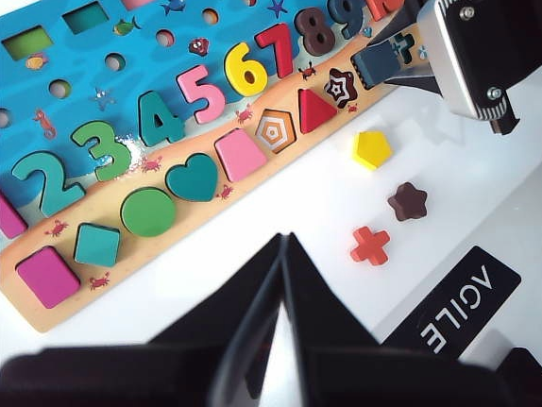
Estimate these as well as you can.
Question: Suppose the star cut-out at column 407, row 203 stays put and the pink square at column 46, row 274 gets nudged away from it. Seen from the camera, does the pink square slide left or right?
Answer: left

Question: If a person looks straight into the lens, is the red triangle on their left side relative to the pink square?
Answer: yes

Question: If I put my fingers on the right side of the star cut-out, from the camera's view, are they between the star cut-out and the red triangle?
Answer: no

Question: To centre the colourful puzzle board at column 165, row 83, which direction would be counterproductive to pan, left or right?
Answer: right

Question: To drag the colourful puzzle board at column 165, row 83 toward the middle of the image, which side of it do you hold, right or left?
Answer: right

